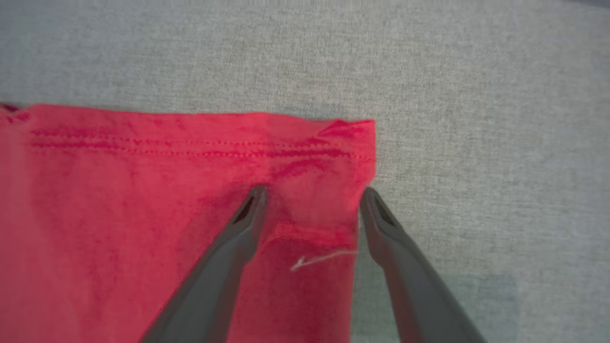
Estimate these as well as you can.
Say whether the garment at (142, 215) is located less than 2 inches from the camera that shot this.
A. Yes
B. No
B.
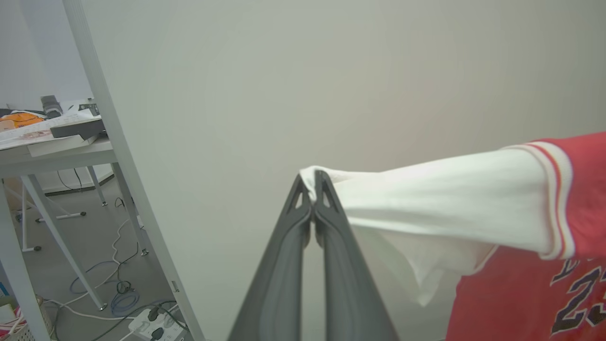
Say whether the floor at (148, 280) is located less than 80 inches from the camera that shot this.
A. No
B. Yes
B.
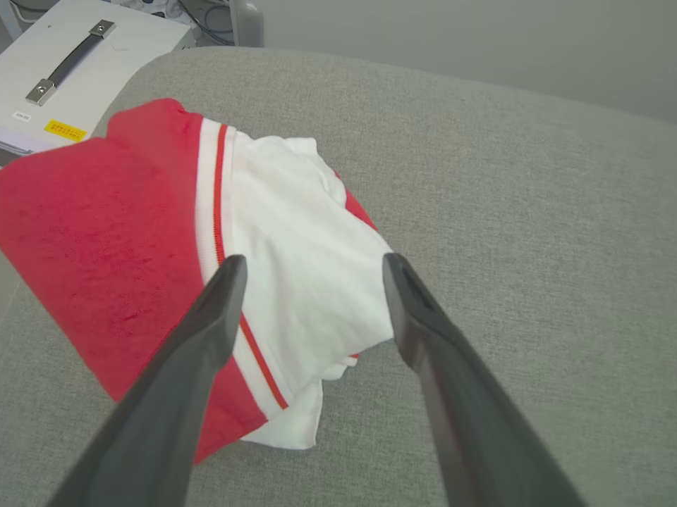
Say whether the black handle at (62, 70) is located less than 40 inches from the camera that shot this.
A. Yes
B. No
A.
